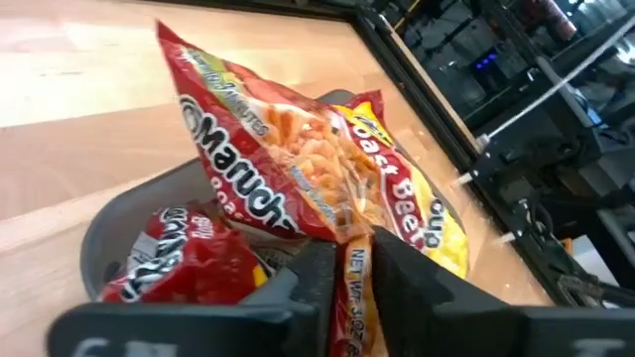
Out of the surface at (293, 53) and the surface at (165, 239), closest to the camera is the surface at (165, 239).
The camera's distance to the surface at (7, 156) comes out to 0.154m.
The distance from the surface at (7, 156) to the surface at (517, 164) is 0.540m.
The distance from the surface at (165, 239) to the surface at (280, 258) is 0.036m.
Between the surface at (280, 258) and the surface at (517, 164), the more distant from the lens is the surface at (517, 164).
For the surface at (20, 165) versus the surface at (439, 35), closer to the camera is the surface at (20, 165).
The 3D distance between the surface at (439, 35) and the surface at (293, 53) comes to 3.257m.
